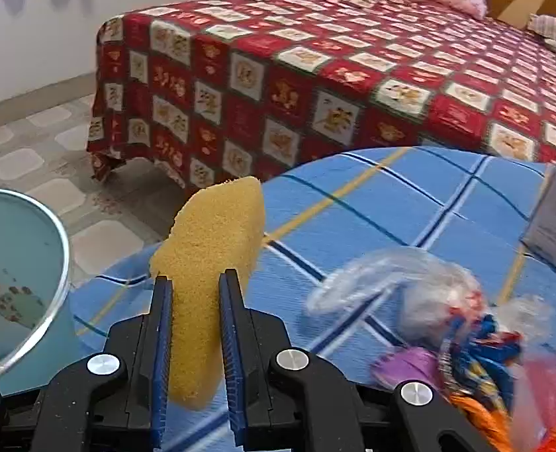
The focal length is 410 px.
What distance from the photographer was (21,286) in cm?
36.3

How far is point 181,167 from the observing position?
1022 mm

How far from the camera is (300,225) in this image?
305mm

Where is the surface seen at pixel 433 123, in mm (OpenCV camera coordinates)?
(248, -150, 592)

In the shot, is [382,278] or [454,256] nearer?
[382,278]

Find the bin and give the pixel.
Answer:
[57, 259]

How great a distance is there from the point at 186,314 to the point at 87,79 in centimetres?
205.8

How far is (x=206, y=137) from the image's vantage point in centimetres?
91.4

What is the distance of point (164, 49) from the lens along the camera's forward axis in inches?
33.86

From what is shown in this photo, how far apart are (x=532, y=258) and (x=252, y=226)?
0.304 meters

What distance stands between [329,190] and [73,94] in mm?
1863

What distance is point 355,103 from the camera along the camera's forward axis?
655 mm

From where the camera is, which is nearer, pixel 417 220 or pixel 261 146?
pixel 417 220

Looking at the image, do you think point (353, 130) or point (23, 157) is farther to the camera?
point (23, 157)

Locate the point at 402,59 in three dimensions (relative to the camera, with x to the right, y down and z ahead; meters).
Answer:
(0.278, -0.341, 0.793)

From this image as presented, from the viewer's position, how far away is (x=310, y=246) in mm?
290

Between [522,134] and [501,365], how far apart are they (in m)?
0.533

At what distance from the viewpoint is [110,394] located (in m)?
0.066
